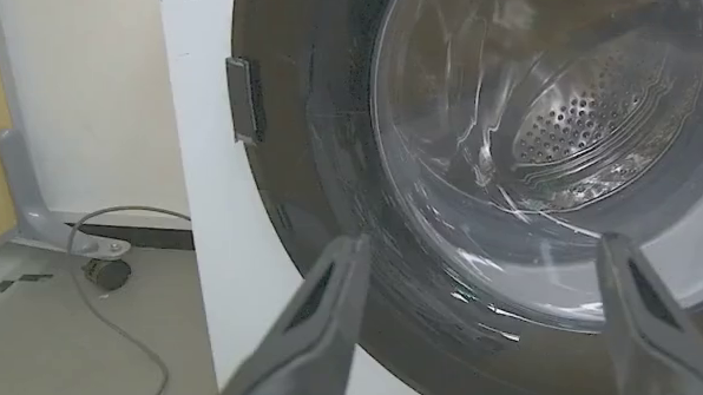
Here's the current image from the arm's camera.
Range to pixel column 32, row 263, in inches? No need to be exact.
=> Roughly 46 inches from the viewpoint.
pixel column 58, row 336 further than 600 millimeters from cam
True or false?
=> True
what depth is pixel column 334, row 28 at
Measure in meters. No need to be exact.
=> Estimated at 0.42 meters.
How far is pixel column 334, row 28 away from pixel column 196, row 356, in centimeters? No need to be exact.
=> 64 centimeters
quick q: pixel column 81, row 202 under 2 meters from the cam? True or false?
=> True
